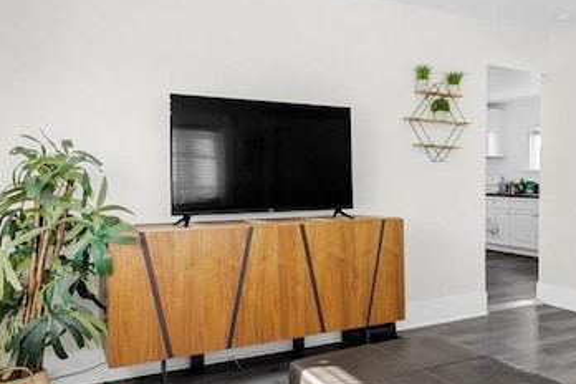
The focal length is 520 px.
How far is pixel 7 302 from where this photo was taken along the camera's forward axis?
100 inches

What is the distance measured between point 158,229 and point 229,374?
1.04 metres

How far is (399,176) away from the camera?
4093 millimetres

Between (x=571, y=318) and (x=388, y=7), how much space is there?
9.93ft

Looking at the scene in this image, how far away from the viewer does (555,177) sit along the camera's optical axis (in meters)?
4.76

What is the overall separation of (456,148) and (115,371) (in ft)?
10.1

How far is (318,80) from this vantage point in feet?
12.4

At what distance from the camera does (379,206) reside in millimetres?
3999

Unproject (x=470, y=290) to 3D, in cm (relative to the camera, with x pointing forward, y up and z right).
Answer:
(439, -86, 160)

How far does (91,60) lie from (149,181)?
76 centimetres

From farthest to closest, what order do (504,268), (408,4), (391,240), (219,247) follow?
(504,268)
(408,4)
(391,240)
(219,247)

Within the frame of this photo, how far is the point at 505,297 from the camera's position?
5036 mm

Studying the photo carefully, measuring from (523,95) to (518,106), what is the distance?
480mm

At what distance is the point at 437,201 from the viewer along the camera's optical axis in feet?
13.9

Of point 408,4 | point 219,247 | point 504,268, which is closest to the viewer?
point 219,247

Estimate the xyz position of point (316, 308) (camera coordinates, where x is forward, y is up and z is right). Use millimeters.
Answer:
(3171, -715, 186)

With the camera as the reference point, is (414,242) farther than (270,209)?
Yes

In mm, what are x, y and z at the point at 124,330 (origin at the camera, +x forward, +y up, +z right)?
(2692, -698, -811)

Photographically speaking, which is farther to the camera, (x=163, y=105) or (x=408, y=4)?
(x=408, y=4)

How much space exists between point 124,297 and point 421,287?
2.41 metres

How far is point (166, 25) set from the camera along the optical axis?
3.31 metres

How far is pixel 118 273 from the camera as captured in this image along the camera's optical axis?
2671mm

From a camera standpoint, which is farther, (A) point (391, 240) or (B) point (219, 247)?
(A) point (391, 240)
